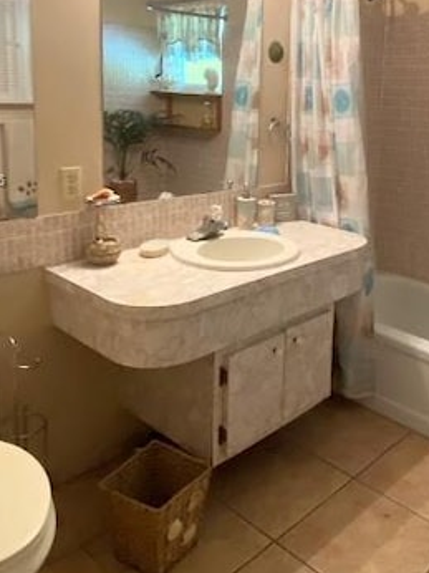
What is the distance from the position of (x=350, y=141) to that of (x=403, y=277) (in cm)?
105

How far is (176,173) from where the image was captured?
2.19 meters

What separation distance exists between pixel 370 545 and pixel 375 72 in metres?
2.19

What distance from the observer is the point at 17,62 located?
172 centimetres

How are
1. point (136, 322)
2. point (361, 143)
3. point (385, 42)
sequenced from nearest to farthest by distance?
point (136, 322), point (361, 143), point (385, 42)

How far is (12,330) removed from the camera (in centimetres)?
196

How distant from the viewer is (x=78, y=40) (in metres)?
1.81

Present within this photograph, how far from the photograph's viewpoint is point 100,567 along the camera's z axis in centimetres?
197

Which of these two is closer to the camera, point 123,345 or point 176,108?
point 123,345

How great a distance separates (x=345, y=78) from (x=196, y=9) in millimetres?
675

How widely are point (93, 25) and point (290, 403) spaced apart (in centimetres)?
145

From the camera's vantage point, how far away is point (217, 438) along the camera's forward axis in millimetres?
1932

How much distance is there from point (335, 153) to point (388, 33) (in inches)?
38.3

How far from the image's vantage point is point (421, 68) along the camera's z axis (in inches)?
106

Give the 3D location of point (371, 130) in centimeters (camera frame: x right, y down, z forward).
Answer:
(87, -87, 297)

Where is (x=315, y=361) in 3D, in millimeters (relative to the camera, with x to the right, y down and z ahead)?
(387, 256, 2161)

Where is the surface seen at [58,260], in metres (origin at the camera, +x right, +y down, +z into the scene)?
(-0.49, -0.11, 1.98)

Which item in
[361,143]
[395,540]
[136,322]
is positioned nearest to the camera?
[136,322]

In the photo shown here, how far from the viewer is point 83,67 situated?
185 cm

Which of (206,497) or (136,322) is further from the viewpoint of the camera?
(206,497)

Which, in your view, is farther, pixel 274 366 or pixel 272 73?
pixel 272 73

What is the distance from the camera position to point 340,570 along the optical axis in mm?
1868

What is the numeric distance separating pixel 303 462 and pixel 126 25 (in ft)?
5.72
